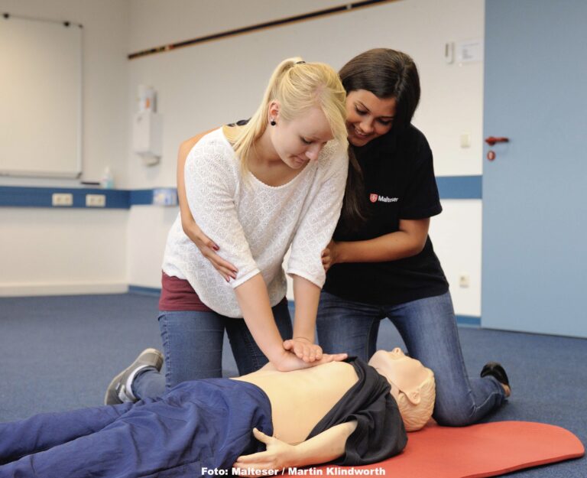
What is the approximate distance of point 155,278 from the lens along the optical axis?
6.39 m

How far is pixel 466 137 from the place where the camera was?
176 inches

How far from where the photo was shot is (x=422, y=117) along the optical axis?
4668 mm

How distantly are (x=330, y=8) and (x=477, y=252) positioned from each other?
6.58ft

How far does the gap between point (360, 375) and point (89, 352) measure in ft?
7.01

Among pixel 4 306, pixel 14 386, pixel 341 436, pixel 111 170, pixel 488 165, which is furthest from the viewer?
pixel 111 170

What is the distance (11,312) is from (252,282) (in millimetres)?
3711

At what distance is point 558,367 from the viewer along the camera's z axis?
3.23 m

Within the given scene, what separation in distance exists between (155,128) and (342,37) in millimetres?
2039

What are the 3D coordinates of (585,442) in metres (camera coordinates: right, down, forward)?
(0.83, 0.58, 2.09)

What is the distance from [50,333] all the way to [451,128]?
2.66 meters

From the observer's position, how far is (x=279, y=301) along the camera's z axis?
2.15 meters

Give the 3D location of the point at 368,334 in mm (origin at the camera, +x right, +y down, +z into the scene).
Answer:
(236, 302, 2332)

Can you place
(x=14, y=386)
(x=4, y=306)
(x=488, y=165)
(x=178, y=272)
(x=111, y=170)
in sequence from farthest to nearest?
(x=111, y=170) > (x=4, y=306) > (x=488, y=165) > (x=14, y=386) > (x=178, y=272)

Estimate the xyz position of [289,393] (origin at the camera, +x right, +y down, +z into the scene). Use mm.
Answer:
(-9, 348, 1664)

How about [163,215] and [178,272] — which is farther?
[163,215]

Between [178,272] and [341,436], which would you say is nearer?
[341,436]

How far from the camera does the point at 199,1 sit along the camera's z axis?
19.9 ft

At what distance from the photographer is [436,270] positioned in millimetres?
2311

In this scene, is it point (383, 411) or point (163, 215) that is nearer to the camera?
point (383, 411)

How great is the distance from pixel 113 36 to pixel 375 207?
5074 millimetres

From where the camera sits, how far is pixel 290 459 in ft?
5.25

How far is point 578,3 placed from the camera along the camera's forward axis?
400 cm
